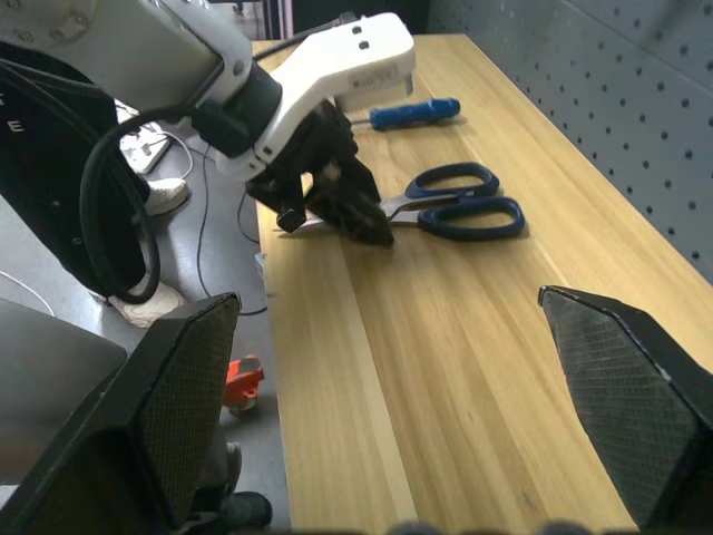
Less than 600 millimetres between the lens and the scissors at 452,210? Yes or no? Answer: yes
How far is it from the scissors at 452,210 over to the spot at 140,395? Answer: around 286 millimetres
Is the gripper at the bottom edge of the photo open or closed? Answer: Open.
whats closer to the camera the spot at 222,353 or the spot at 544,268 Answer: the spot at 222,353
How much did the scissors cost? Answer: Can't tell from the photo.
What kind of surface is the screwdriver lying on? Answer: A light wooden tabletop.
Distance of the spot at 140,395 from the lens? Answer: around 63 millimetres
